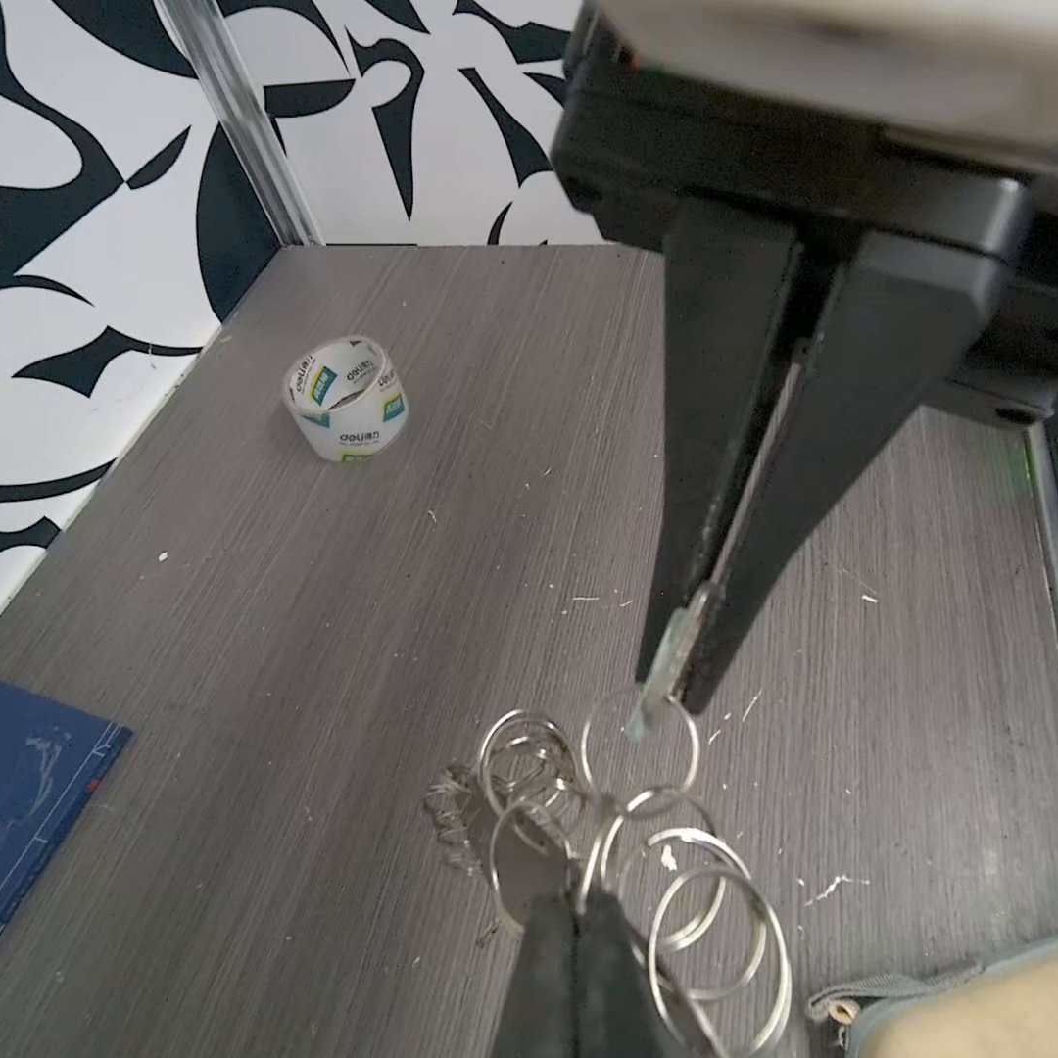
From this view, does the tape roll appear narrower than 5 cm? No.
Would the tape roll have to shift to the right or to the left to be centred horizontally in the shot? right
